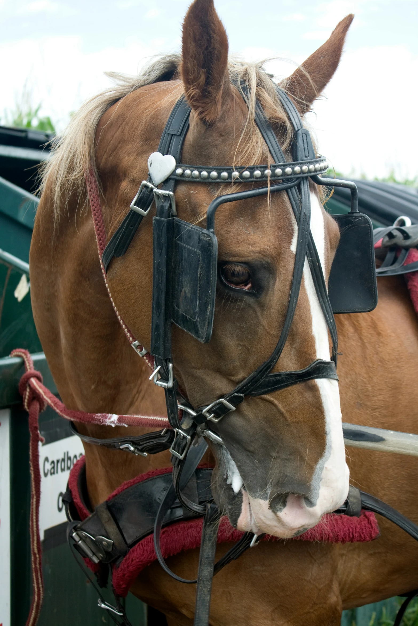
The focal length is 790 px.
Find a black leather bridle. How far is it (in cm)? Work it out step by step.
Pixel: (163, 258)
Edges: (183, 459), (246, 88)
Size in pixels = √((246 - 183)² + (459 - 88)²) = 376 px
Physical size ≈ 49.4 cm
Distance from the camera = focal length × physical size / size in pixels = 790 × 49.4 / 376 = 103.8 cm
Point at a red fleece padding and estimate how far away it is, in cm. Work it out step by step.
Pixel: (227, 531)
Edges: (81, 519), (377, 531)
Size in pixels = √((377 - 81)² + (531 - 519)²) = 296 px
Physical size ≈ 44.4 cm
Distance from the camera = focal length × physical size / size in pixels = 790 × 44.4 / 296 = 118.5 cm
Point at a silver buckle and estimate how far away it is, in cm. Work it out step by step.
Pixel: (92, 545)
Edges: (71, 535), (110, 551)
Size in pixels = √((110 - 71)² + (551 - 535)²) = 42 px
Physical size ≈ 6.6 cm
Distance from the camera = focal length × physical size / size in pixels = 790 × 6.6 / 42 = 124.1 cm
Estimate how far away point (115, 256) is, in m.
1.101
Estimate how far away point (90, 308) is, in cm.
119.2
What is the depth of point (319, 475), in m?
0.999
